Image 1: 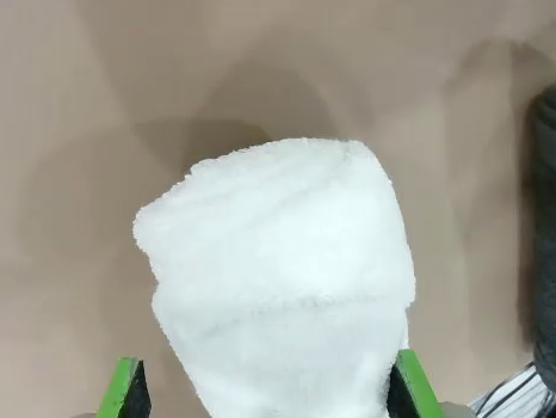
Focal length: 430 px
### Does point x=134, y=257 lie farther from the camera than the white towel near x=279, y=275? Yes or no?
Yes

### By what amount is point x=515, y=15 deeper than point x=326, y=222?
6.6cm

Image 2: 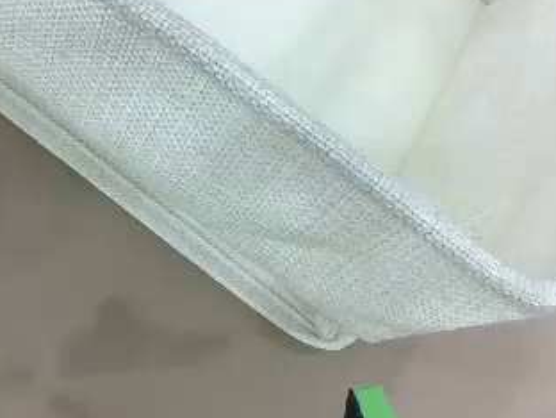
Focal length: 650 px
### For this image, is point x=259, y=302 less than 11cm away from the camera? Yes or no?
No

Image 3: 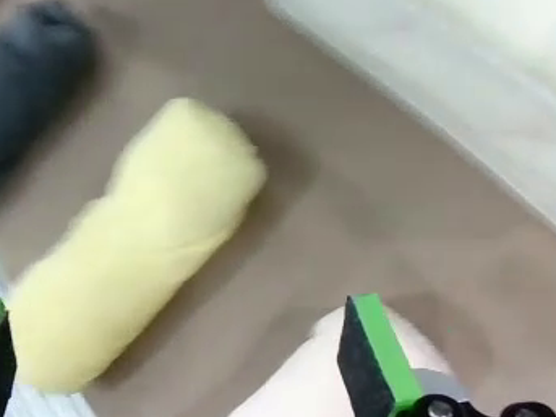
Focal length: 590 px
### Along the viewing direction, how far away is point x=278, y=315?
37.2cm

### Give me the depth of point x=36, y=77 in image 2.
17.8cm

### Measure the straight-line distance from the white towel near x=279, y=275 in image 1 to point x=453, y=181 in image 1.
12.5cm

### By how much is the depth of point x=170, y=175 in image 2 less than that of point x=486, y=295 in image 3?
14.1cm

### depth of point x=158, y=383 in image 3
39.1cm

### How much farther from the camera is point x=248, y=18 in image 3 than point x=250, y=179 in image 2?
25.1cm

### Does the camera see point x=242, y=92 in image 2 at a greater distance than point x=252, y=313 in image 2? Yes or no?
No

